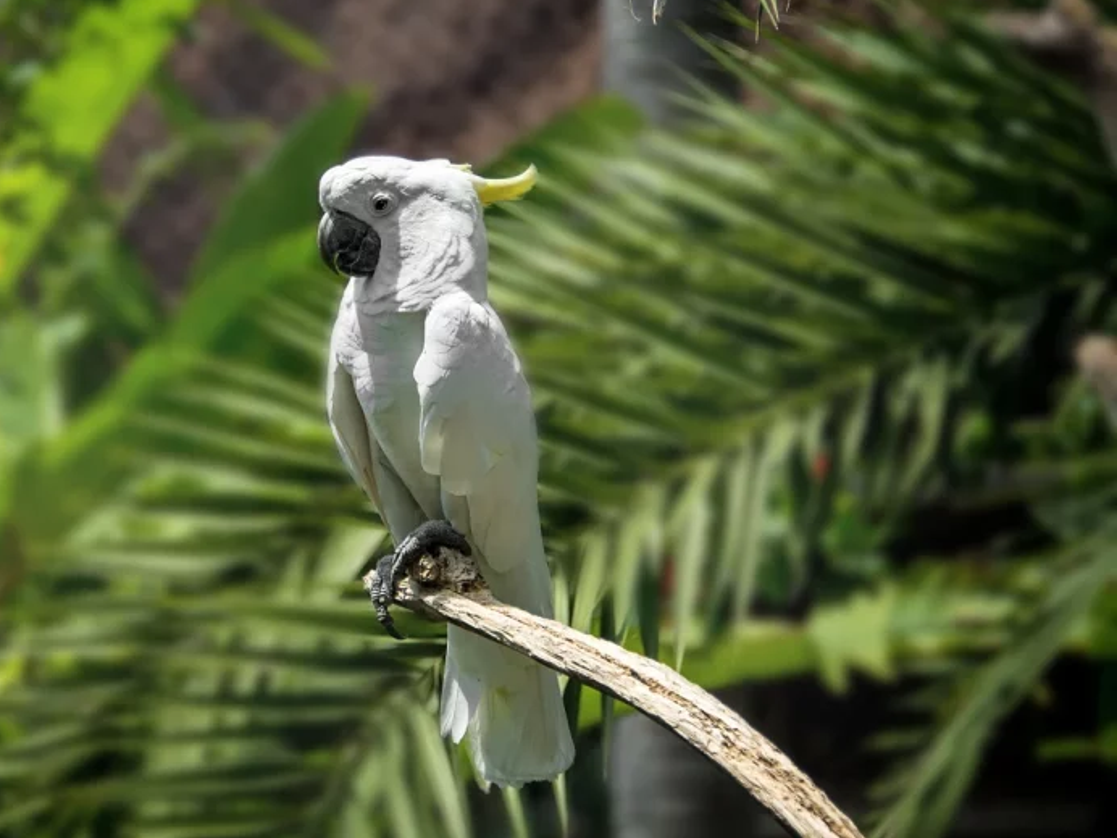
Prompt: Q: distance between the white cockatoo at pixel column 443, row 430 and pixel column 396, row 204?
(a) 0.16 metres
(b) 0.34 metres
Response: a

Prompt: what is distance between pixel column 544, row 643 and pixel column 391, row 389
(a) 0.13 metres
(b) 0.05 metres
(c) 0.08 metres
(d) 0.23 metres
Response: d

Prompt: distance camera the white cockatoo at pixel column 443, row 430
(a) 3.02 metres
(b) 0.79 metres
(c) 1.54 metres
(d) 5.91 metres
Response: c

